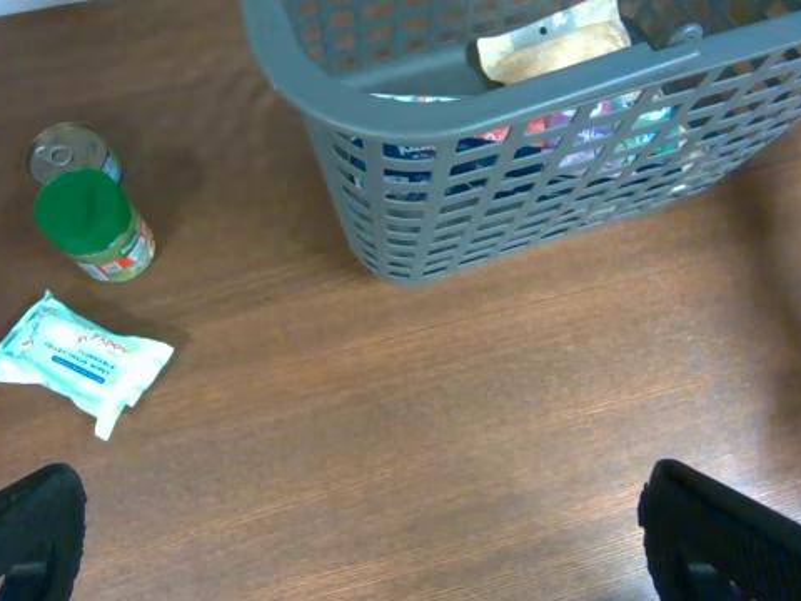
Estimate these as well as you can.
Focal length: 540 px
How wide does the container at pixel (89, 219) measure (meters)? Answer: 0.061 meters
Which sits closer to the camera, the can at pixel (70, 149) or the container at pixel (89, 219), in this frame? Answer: The container
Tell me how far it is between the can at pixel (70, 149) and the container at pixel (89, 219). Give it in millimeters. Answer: 126 millimeters
